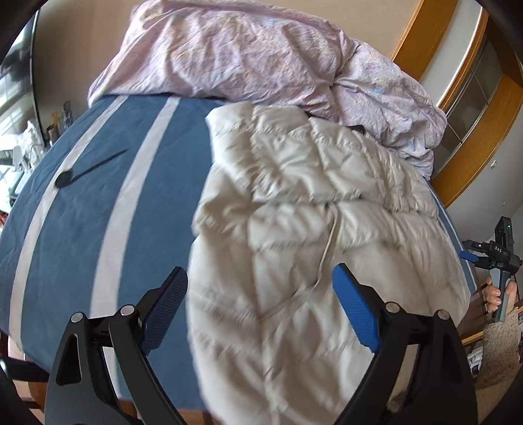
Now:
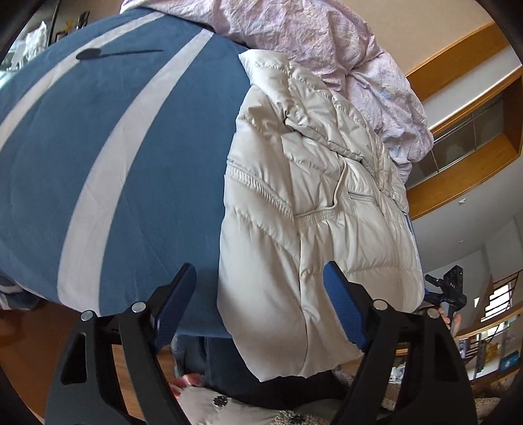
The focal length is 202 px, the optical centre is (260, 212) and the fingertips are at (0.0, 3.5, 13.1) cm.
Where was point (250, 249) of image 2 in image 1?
[207, 368]
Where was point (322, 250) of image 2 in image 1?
[299, 341]
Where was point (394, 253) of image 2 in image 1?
[416, 289]
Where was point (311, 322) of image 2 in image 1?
[277, 412]
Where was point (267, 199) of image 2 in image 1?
[222, 315]
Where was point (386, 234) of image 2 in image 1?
[402, 275]
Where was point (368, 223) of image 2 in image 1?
[372, 279]
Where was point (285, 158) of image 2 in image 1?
[249, 251]
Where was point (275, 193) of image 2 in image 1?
[230, 306]
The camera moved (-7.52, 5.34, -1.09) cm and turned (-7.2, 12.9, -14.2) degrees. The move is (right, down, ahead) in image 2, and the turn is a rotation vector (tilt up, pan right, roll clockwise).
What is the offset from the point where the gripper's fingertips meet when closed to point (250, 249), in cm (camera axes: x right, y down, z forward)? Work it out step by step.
Match in image 1: (207, 368)
Lens distortion: too large to triangulate
Depth ≈ 11.4 cm
Right of the camera = (x − centre x) × depth / focal length = (250 − 260) × 11.4 / 202 = -0.6 cm
Down from the camera = (y − centre y) × depth / focal length = (249 − 212) × 11.4 / 202 = 2.1 cm
Offset = (right, down, depth) − fingertips = (-0.6, 2.1, 11.4) − (0.0, 3.5, 13.1) = (-0.6, -1.4, -1.7) cm
Between the fingers? maybe
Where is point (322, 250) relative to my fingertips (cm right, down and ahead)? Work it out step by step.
Match in image 1: (299, 341)
Lens distortion: significant, but it mostly cancels in the depth
With the camera's turn undone = (299, 341) rotated by (7.2, -12.9, 14.2) degrees = (225, 308)
Shift in x = 225 − 322 = -97 px
Pixels from centre = 225 − 260 = -35 px
Depth = (focal length × move right − pixels from centre × move ahead) / shift = (202 × (-7.52) − (-35) × (-1.09)) / (-97) = (-1519.04 − 38.15) / (-97) = -1557.19 / (-97) = 16.1 cm
Right of the camera ≈ 5.2 cm
Down from the camera ≈ 3.1 cm
Offset = (right, down, depth) − fingertips = (5.2, 3.1, 16.1) − (0.0, 3.5, 13.1) = (5.2, -0.4, 3.0) cm
Between the fingers? no
